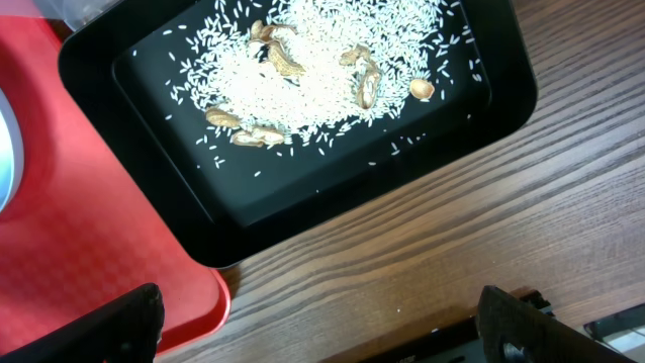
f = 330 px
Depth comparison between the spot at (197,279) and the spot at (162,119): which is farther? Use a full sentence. Of the spot at (197,279) and the spot at (162,119), the more distant from the viewpoint is the spot at (197,279).
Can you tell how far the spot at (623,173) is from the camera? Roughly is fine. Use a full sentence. The distance between the camera and the spot at (623,173) comes out to 263 mm.
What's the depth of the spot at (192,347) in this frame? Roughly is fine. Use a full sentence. The distance from the camera to the spot at (192,347) is 334 mm.
